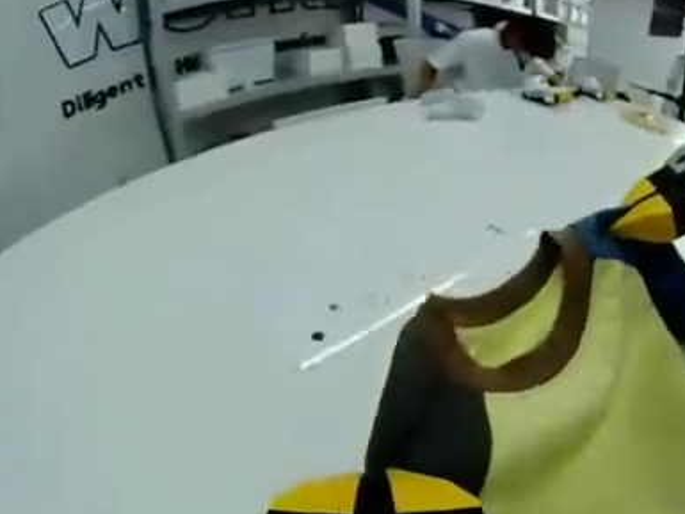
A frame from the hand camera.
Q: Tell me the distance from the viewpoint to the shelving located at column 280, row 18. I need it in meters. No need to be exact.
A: 2.19 meters.
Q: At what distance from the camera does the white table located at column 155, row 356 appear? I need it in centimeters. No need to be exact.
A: That's 27 centimeters.
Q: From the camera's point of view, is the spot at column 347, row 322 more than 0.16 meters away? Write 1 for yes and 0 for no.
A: 1
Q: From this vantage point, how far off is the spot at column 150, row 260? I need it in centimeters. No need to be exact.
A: It's roughly 40 centimeters from the lens.
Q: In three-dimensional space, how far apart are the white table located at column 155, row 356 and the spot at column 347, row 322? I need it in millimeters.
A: Straight line: 161 millimeters.
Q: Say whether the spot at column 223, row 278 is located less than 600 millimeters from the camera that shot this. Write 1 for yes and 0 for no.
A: 1
